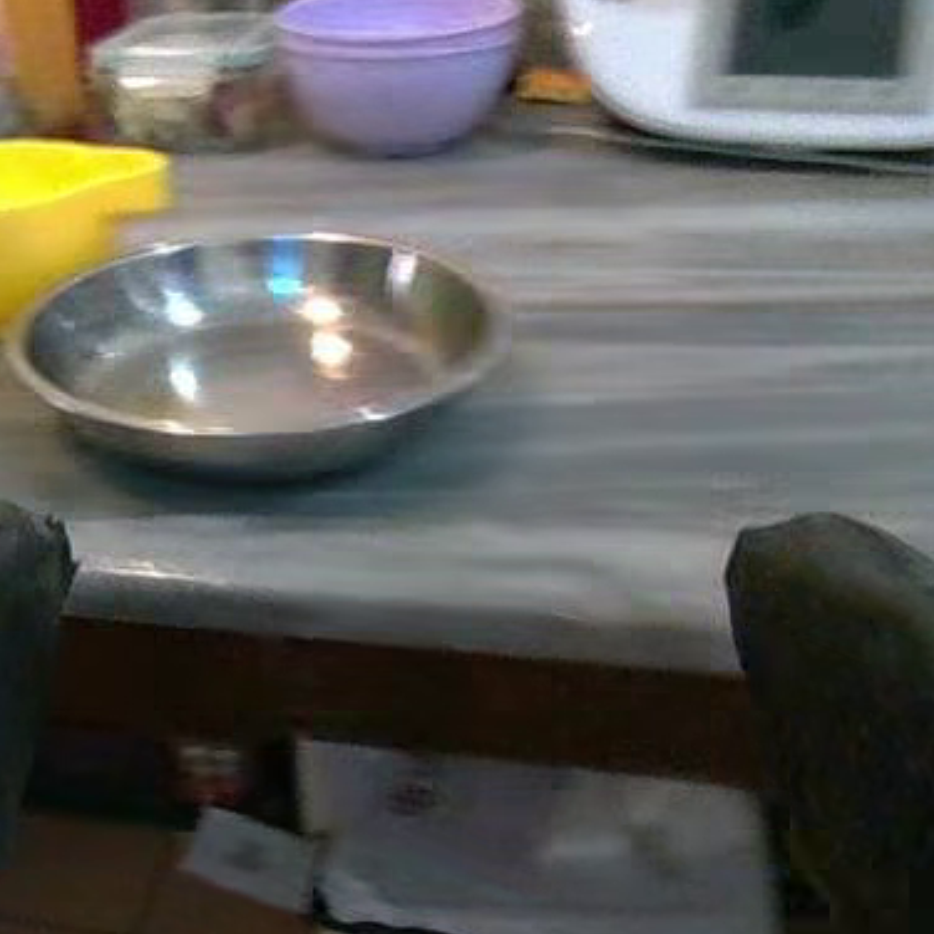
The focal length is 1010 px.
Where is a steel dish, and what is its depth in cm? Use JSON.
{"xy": [247, 349], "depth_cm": 36.5}
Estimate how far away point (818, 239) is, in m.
0.492
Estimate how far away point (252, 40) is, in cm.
63.2
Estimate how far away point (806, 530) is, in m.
0.093
